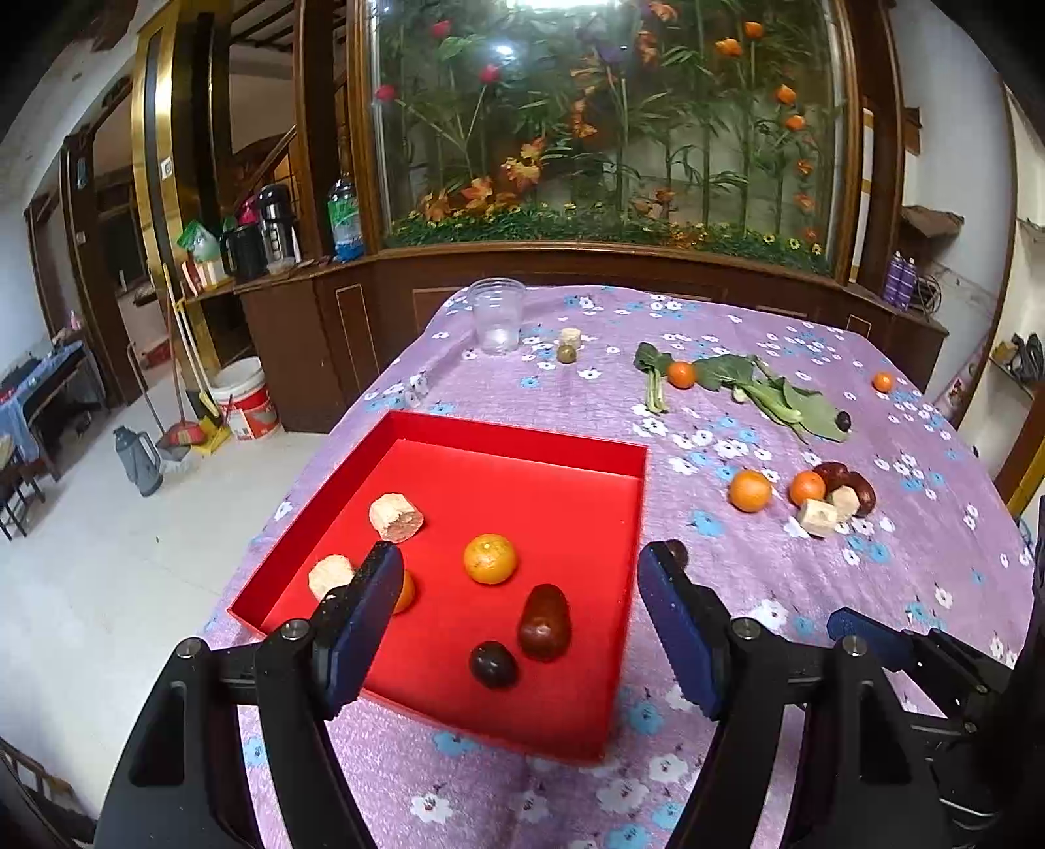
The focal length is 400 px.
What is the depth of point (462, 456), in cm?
35.4
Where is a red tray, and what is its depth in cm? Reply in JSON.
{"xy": [563, 496], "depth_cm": 31.2}
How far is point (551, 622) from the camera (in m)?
0.200
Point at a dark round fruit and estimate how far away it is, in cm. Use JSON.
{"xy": [491, 661], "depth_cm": 18.6}
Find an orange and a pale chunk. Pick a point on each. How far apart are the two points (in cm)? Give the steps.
Orange: at (749, 490), depth ~ 27.6 cm
Pale chunk: at (397, 520), depth ~ 26.2 cm
Gap in the image plane ~ 26.3 cm
Depth gap = 27.6 - 26.2 = 1.4 cm
Distance = sqrt(gap in the image plane**2 + depth gap**2) = sqrt(26.3**2 + 1.4**2) = 26.3 cm
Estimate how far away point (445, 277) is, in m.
1.330
